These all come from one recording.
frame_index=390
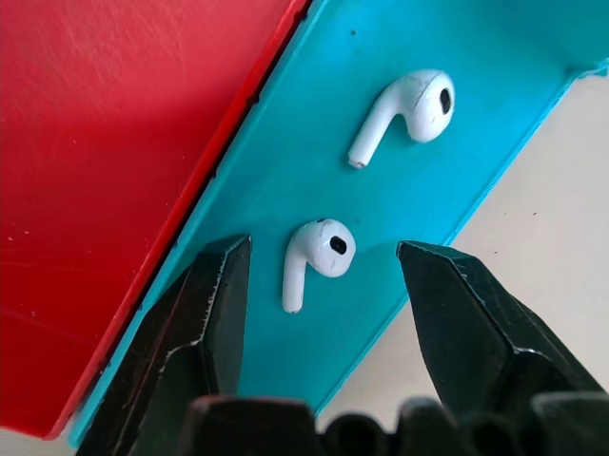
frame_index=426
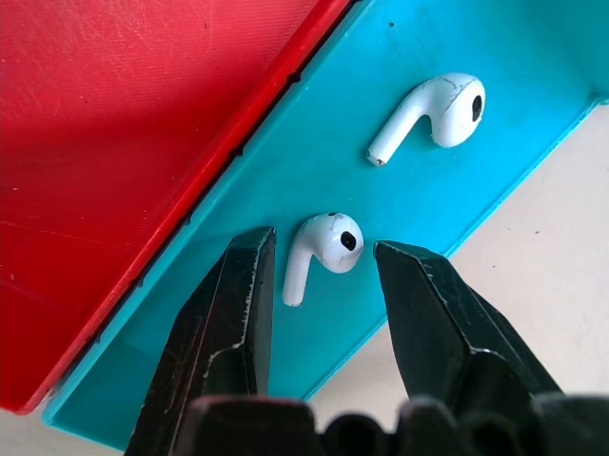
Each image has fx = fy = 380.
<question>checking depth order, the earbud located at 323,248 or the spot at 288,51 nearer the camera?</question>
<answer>spot at 288,51</answer>
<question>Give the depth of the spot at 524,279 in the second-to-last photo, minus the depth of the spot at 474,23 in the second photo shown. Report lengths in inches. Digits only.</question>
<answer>1.2</answer>
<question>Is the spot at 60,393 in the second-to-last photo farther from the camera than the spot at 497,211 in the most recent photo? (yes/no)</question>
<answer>No.</answer>
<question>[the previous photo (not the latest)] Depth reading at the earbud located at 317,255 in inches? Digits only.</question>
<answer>3.9</answer>
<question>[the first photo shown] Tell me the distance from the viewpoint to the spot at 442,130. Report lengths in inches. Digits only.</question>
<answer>3.8</answer>
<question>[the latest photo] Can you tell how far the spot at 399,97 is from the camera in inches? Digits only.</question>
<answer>3.8</answer>
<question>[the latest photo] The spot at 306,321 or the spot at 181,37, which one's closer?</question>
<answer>spot at 181,37</answer>
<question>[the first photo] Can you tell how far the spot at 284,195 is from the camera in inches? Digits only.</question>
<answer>4.0</answer>
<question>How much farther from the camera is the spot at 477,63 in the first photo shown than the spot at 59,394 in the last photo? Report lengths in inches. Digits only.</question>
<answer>0.9</answer>
